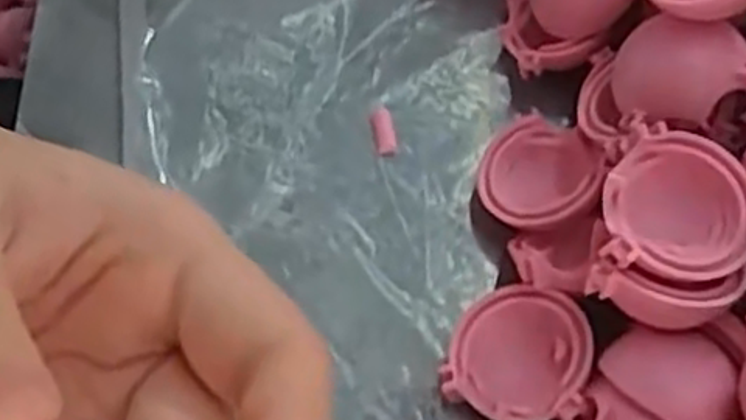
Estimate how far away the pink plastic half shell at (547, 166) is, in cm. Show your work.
Opposite edges: (477, 172), (605, 172)
True size ≈ 3.0 cm
Apparent size = 605 − 477 = 128 px
Focal length ≈ 1020 px
Depth = focal length × true size ÷ apparent size = 1020 × 3.0 ÷ 128 = 23.9 cm
